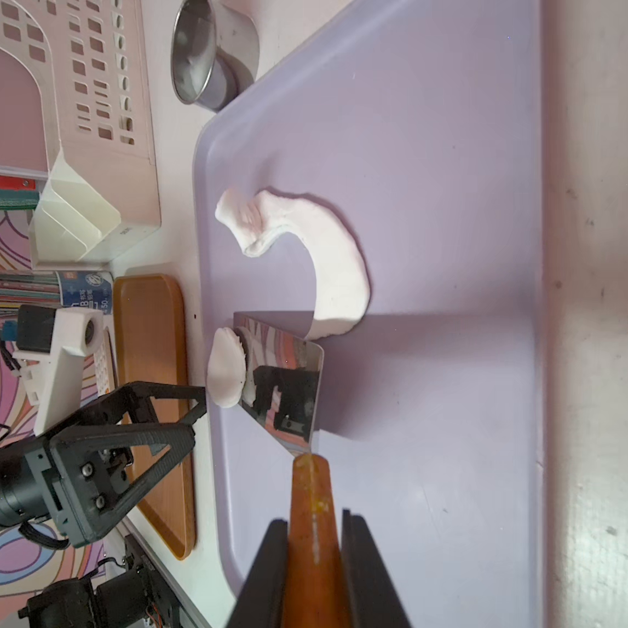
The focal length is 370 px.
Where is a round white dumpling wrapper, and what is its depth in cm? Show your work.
Location: (227, 370)
Opposite edges: (223, 407), (230, 327)
Size in pixels = √((230 − 223)² + (407 − 327)²) = 80 px
Actual size ≈ 6.3 cm
Depth = focal length × actual size ÷ size in pixels = 370 × 6.3 ÷ 80 = 29.1 cm
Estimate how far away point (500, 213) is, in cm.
15.2
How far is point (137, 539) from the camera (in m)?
0.588
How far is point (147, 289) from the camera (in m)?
0.471
